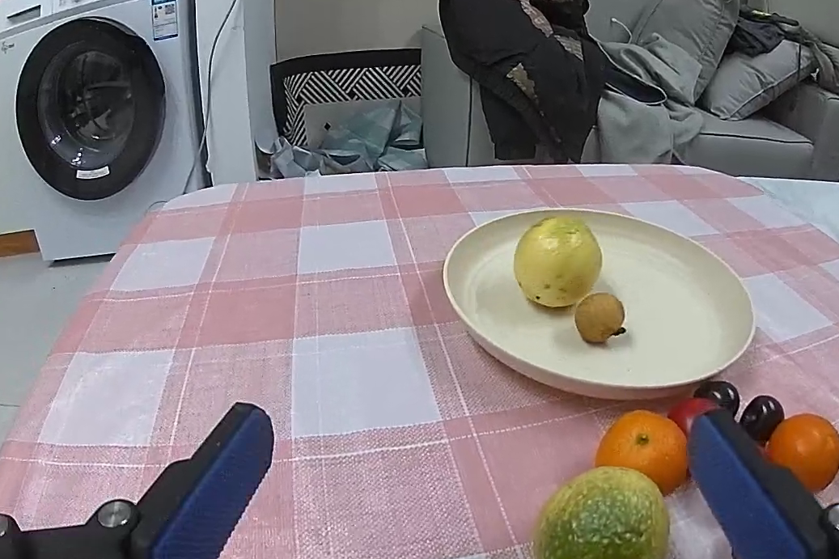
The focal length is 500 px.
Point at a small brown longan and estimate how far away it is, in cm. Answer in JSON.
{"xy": [599, 318], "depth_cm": 27.6}
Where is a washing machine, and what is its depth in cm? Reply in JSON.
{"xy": [103, 98], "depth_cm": 110.8}
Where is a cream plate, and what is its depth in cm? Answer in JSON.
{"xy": [687, 324], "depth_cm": 30.2}
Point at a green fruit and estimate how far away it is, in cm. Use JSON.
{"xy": [600, 536], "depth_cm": 14.0}
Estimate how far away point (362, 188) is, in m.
0.488
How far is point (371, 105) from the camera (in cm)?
170.0
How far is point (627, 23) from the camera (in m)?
1.663
